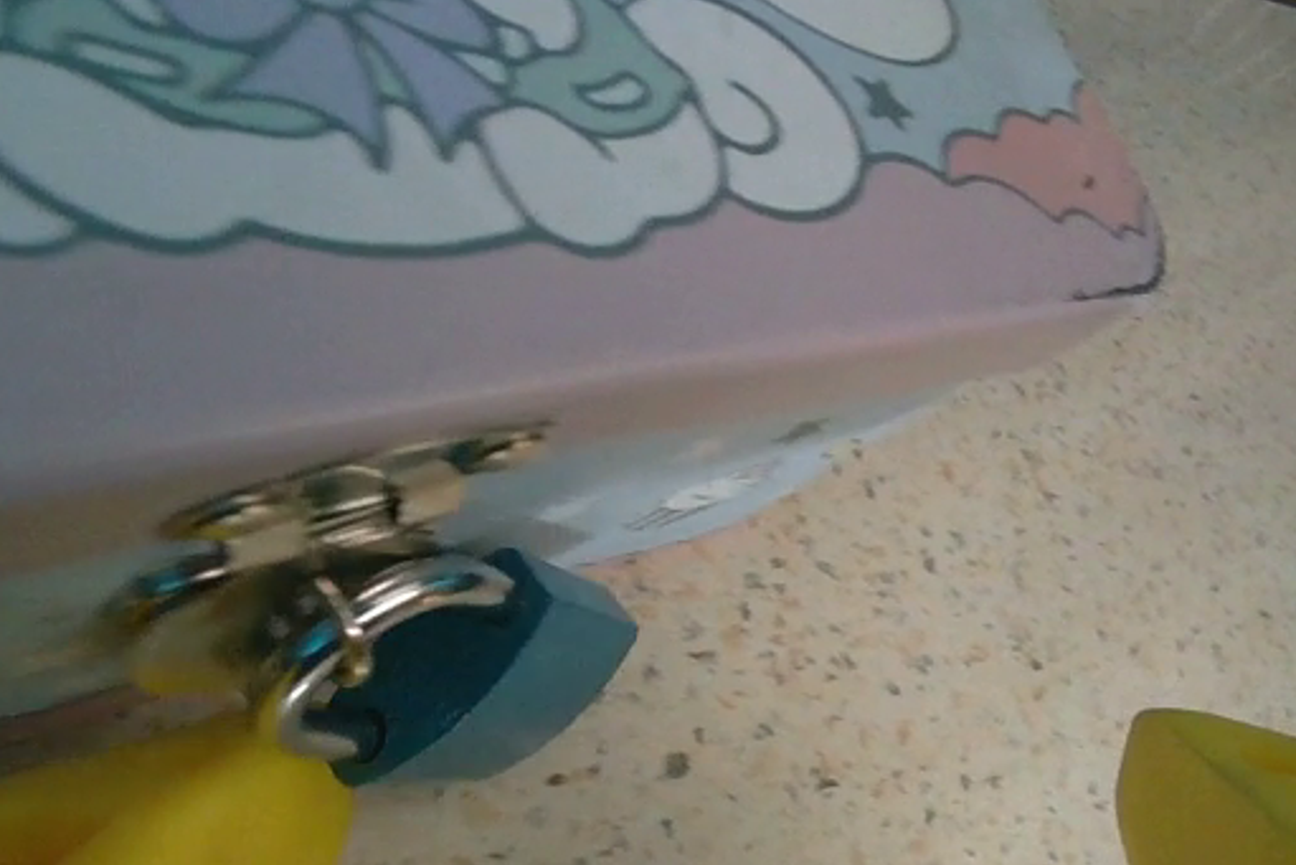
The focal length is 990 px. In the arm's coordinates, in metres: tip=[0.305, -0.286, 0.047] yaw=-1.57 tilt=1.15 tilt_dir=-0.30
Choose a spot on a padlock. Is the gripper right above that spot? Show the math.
Padlock: pixel (478, 665)
Spot straight below the gripper: (567, 818)
Offset right in the picture ≈ -0.026 m
Offset up in the picture ≈ 0.003 m
Picture right, in the arm's axes = (cos(yaw), sin(yaw)) = (cos(-1.57), sin(-1.57)) = (0.001, -1.000)
Picture up, in the arm's axes = (-sin(yaw), cos(yaw)) = (1.000, 0.001)
Move = offset right × picture right + offset up × picture up = -0.026 × (0.001, -1.000) + 0.003 × (1.000, 0.001) = (0.003, 0.026) m
Target = tip + move = (0.305, -0.286) + (0.003, 0.026) = (0.308, -0.260) m
Length of the move = √(0.003² + 0.026²) = 0.026 m
Lined up (within 0.02 m)? 0.026 ≥ 0.02, so no
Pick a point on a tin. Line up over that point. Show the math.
Tin: pixel (668, 323)
Spot straight below the gripper: (567, 818)
Offset right in the picture ≈ -0.030 m (measured in the arm's xy plane; from this camera angle, the point appears right of the landing spot)
Offset up in the picture ≈ 0.013 m
Picture right, in the arm's axes = (cos(yaw), sin(yaw)) = (cos(-1.57), sin(-1.57)) = (0.001, -1.000)
Picture up, in the arm's axes = (-sin(yaw), cos(yaw)) = (1.000, 0.001)
Move = offset right × picture right + offset up × picture up = -0.030 × (0.001, -1.000) + 0.013 × (1.000, 0.001) = (0.013, 0.030) m
Target = tip + move = (0.305, -0.286) + (0.013, 0.030) = (0.318, -0.256) m
Length of the move = √(0.013² + 0.030²) = 0.033 m
Lined up before the move (within 0.02 m)? 0.033 ≥ 0.02, so no
